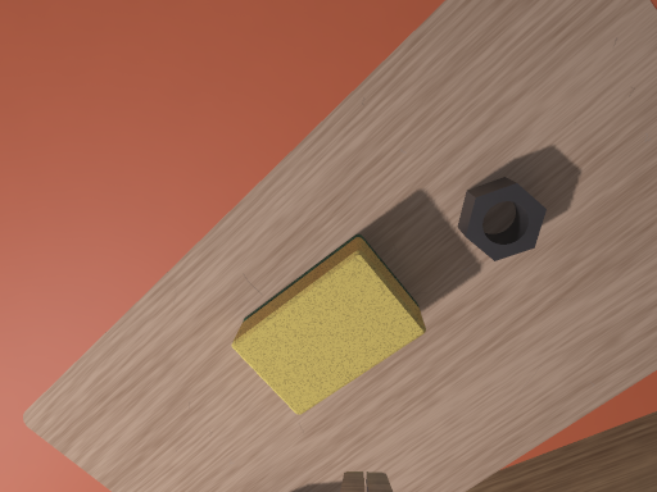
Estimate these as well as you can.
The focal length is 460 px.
The sponge near (329, 326) — depth? (Unit: centimeters) Just the number.
Answer: 25.6
How far is the nut near (516, 232) from me, looking through this camera? (Unit: centimeters) Just the number.
Answer: 25.7
Find the depth of the surface at (30, 221). (Unit: centimeters) Just the number.
Answer: 28.2
depth from camera for the surface at (104, 173)
(Unit: centimeters) Just the number.
Answer: 27.1
Is the surface at (60, 160) more than 46 cm from where the picture was taken?
Answer: nope
Please estimate how far the sponge near (329, 326) lies from the nut near (516, 232). (Unit: centimeters) Just the number.
Answer: 11.8
